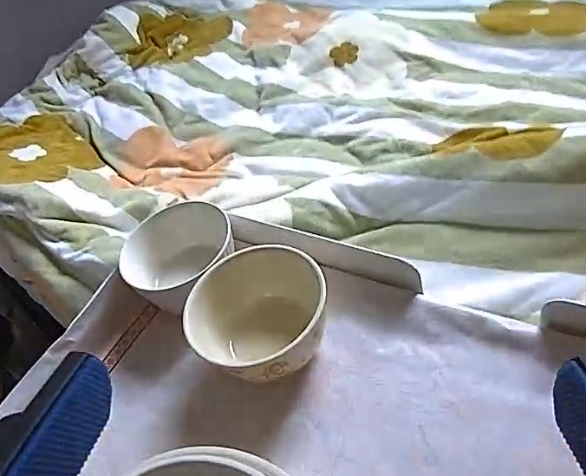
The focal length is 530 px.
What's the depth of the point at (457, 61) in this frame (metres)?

0.922m

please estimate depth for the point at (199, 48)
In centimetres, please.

116.6cm

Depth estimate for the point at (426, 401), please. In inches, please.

13.7in

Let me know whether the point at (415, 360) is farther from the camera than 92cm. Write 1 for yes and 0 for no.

0

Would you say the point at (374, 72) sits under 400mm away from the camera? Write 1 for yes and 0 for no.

0

